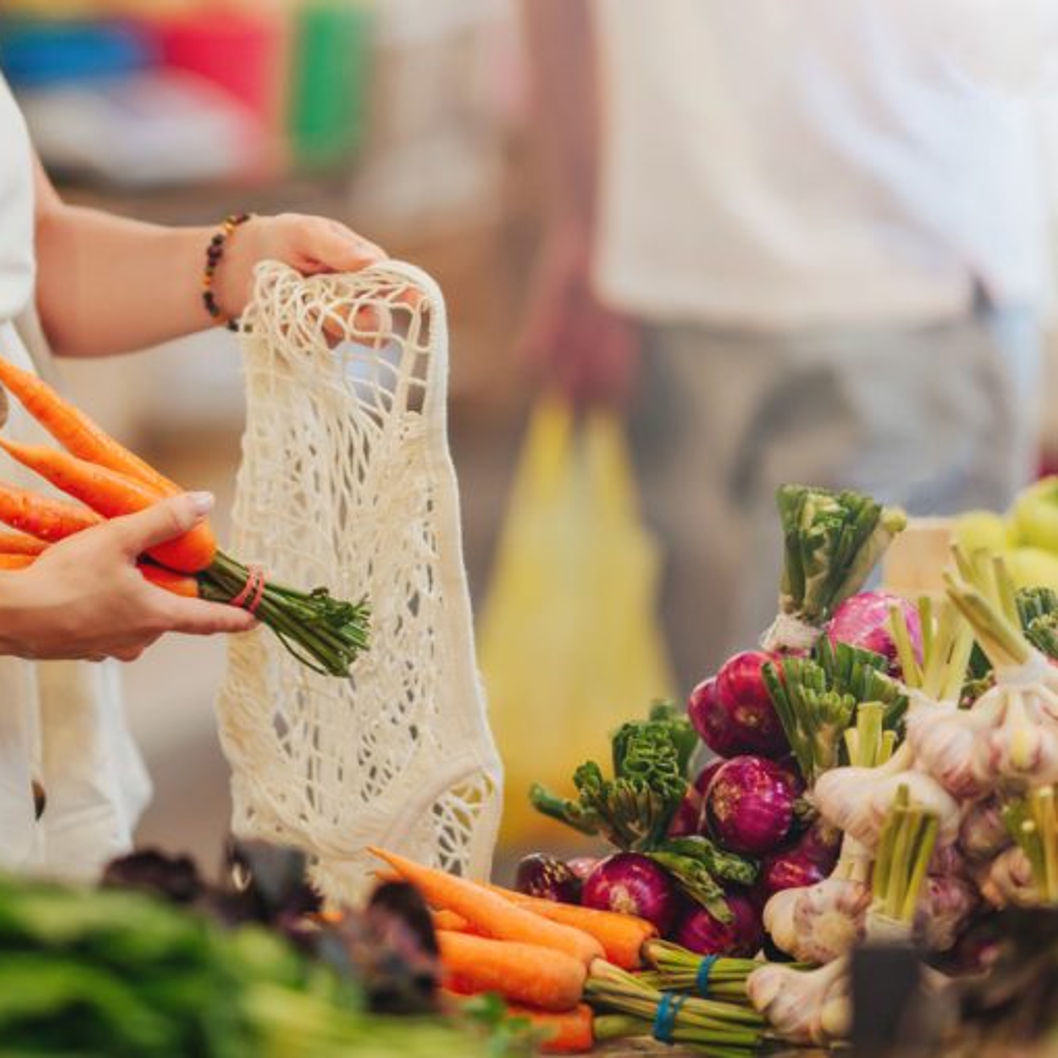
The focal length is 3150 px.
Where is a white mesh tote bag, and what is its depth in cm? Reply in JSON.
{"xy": [362, 544], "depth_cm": 176.3}
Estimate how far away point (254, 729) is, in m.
1.835
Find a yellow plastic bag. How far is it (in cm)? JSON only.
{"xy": [569, 613], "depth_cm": 340.7}
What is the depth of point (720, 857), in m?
1.690
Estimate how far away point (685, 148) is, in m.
2.920
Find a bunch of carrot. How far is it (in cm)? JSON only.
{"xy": [117, 498], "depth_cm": 174.3}
